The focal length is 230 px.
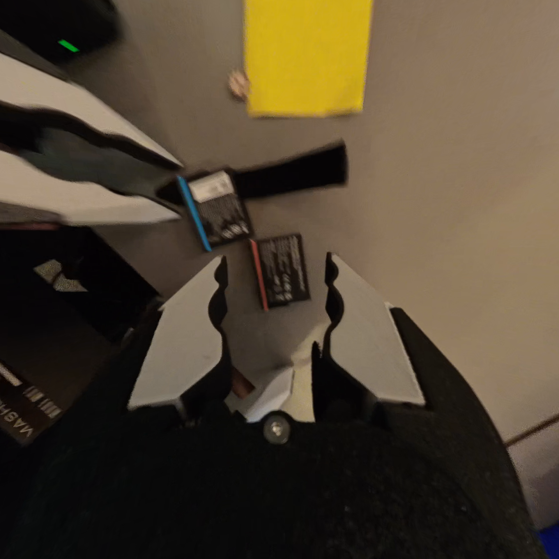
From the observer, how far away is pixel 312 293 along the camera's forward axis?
0.626 feet

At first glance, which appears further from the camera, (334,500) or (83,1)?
(83,1)

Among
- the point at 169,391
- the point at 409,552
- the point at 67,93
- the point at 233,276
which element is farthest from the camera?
the point at 233,276

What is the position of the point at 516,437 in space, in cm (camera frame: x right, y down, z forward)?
(19.6, 13.1, 19.4)

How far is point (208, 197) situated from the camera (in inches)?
6.70

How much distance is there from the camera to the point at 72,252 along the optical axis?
0.776 feet

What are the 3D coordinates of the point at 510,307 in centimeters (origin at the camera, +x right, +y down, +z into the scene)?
(17.0, 2.1, 17.3)

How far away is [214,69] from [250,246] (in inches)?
4.89

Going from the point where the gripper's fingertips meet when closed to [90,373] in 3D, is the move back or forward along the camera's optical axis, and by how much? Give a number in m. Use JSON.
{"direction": "forward", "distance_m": 0.074}

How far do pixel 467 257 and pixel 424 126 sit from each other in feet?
0.311

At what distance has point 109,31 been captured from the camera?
0.155m

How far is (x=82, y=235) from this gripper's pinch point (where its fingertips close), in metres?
0.213

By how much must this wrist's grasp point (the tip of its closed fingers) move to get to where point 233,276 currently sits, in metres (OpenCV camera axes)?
(-0.038, 0.013, 0.044)

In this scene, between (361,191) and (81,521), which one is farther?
(361,191)

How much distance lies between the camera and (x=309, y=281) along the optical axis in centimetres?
18.9

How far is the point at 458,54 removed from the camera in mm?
144

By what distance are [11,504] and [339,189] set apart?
484 millimetres

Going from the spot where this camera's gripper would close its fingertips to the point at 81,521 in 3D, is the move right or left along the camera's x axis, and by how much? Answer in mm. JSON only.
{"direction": "left", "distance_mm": 33}

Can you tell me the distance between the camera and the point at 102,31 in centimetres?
15.5

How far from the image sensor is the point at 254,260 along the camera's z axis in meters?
0.178

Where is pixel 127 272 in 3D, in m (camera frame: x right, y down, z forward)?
(-0.139, -0.006, 0.214)

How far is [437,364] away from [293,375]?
5.96 inches

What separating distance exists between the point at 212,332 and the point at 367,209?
0.143m

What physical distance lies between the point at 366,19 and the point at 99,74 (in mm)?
188

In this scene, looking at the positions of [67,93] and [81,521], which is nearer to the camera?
[81,521]

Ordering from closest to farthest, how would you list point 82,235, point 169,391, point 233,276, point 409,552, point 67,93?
point 409,552 < point 169,391 < point 67,93 < point 233,276 < point 82,235

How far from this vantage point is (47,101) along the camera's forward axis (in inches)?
4.78
